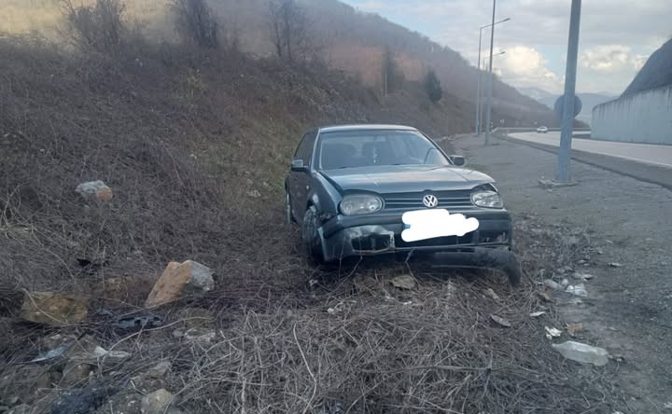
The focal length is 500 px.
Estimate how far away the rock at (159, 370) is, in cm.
301.8
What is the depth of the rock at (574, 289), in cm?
469.5
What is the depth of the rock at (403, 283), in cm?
421.5
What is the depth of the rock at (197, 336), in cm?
357.6
